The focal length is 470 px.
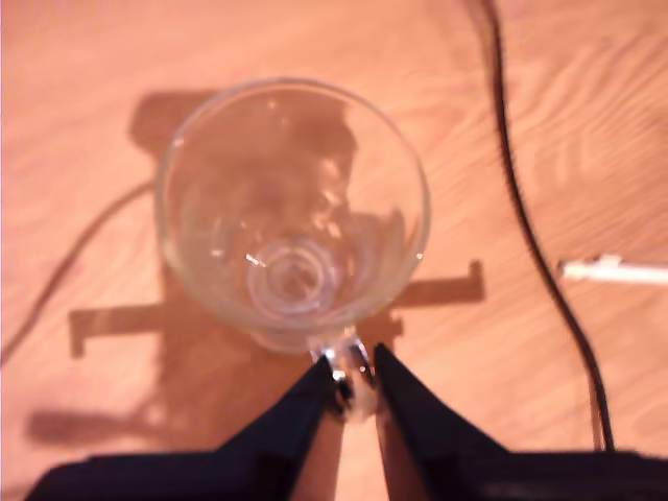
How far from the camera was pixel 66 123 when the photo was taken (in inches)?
8.46

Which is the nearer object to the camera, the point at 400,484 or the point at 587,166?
the point at 400,484

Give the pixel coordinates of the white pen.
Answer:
[616,271]

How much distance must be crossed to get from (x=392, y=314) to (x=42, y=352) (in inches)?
6.14

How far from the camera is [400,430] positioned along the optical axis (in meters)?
0.09

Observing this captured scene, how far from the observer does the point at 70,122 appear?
215 mm

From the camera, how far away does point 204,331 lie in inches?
8.46

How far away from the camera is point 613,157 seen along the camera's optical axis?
0.26 m

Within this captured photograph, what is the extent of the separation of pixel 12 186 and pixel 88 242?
0.134 ft

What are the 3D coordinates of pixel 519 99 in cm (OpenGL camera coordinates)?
(9.2, 8.5, -25.1)

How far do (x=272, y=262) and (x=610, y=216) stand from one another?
0.20m

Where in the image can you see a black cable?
(533, 243)

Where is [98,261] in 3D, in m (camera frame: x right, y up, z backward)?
(-0.110, -0.001, -0.211)

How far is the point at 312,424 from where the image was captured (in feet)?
0.29

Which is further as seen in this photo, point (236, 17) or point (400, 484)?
point (236, 17)

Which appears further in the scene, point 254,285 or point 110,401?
point 110,401

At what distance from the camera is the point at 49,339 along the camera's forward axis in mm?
205

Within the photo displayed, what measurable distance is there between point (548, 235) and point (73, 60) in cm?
24.5

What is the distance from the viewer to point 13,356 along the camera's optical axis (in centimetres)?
20.2
